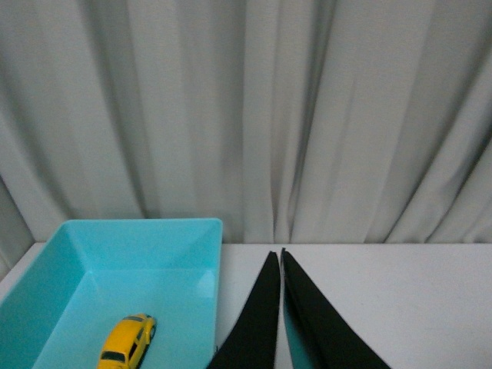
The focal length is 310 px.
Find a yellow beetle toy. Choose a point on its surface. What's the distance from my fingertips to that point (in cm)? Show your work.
Where the fingertips would meet: at (272, 253), depth ≈ 10.2 cm
Yellow beetle toy: at (128, 343), depth ≈ 35.7 cm
Ahead = object depth − fingertip depth = 35.7 − 10.2 = 25.5 cm
Right of the fingertips ≈ -14.6 cm
Down from the fingertips ≈ 15.9 cm
Distance = √(ahead² + right² + down²) = √(25.5² + (-14.6)² + 15.9²) = 33.4 cm
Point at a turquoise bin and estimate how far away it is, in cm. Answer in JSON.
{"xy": [93, 285], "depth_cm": 48.2}
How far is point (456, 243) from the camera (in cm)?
57.0
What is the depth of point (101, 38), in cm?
36.9
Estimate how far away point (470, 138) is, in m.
0.432
